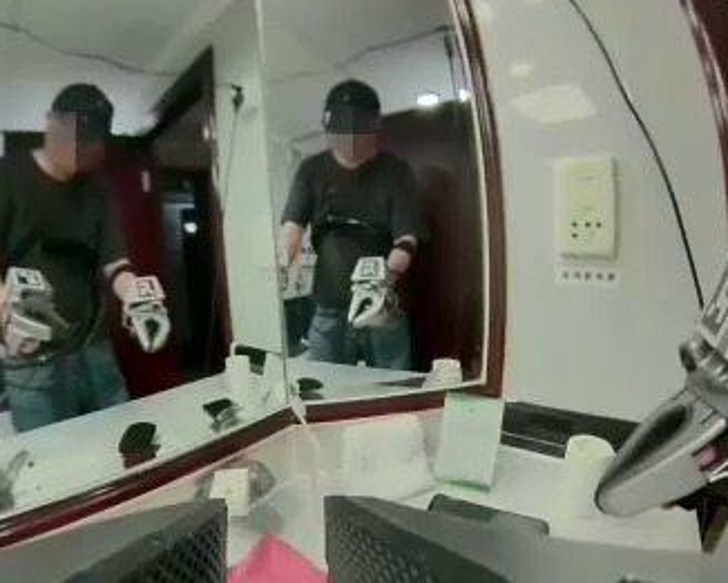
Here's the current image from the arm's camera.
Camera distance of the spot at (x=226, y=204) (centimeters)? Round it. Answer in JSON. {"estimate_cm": 104}
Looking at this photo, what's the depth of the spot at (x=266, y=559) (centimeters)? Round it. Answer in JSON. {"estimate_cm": 31}
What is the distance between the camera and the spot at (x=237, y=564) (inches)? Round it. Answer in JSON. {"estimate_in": 12}
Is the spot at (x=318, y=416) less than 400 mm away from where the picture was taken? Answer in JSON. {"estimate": false}
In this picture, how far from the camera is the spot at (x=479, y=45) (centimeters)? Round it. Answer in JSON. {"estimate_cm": 55}
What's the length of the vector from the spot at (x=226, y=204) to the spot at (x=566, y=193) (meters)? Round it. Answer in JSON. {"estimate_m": 0.94}
